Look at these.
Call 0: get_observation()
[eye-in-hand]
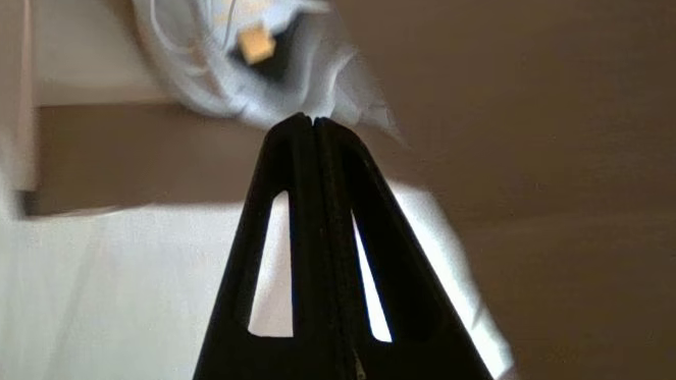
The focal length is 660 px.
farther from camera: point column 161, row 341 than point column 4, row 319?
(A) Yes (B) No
(A) Yes
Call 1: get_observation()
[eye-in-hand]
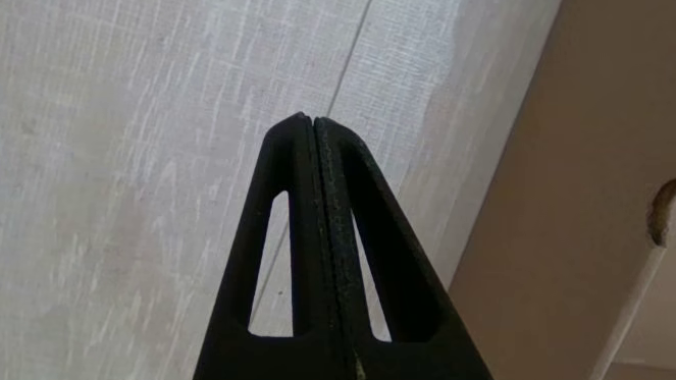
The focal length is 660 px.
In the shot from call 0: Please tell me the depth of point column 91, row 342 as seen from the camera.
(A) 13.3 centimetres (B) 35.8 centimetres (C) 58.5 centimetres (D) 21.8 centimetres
(C) 58.5 centimetres
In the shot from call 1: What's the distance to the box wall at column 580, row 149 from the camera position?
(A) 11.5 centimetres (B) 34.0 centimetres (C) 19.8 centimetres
(B) 34.0 centimetres
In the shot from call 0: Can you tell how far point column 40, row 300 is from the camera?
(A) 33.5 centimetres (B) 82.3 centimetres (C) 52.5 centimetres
(C) 52.5 centimetres
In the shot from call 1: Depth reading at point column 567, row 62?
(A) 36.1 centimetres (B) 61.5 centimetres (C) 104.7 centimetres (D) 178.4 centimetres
(A) 36.1 centimetres
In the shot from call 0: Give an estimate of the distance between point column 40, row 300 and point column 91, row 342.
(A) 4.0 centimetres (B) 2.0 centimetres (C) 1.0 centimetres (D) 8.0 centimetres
(D) 8.0 centimetres
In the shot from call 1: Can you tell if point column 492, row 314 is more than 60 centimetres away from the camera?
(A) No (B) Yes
(A) No
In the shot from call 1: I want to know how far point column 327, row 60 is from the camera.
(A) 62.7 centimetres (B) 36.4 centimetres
(B) 36.4 centimetres
